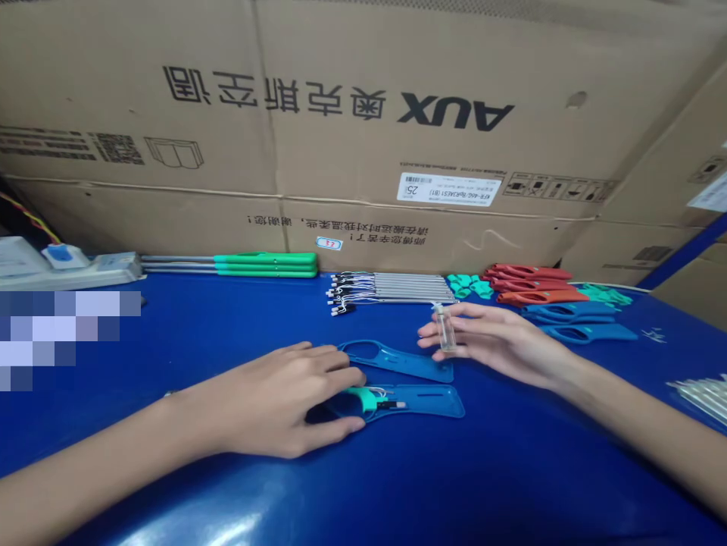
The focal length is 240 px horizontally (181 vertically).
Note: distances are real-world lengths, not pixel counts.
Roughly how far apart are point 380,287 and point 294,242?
0.18 metres

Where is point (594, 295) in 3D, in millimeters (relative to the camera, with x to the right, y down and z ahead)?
(442, 56, 444)

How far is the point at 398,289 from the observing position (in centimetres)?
40.7

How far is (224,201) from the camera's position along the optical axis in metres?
0.37

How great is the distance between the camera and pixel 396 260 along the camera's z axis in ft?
1.45

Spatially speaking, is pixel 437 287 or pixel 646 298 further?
pixel 646 298

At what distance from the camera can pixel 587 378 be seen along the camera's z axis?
7.45 inches

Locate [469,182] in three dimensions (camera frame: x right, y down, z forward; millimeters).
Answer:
(151, -170, 338)

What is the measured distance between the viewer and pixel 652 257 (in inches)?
18.36

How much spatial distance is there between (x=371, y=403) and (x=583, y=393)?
17.7cm

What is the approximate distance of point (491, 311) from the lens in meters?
0.24

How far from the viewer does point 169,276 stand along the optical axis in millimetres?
406

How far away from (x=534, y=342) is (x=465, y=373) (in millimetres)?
104

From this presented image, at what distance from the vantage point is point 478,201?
14.06 inches

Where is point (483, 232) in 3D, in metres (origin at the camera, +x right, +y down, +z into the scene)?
(0.204, -0.089, 0.400)

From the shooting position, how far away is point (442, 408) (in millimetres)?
227

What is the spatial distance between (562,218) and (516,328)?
31.9cm

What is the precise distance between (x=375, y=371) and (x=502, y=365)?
0.13m

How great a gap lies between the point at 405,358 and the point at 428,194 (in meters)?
0.29
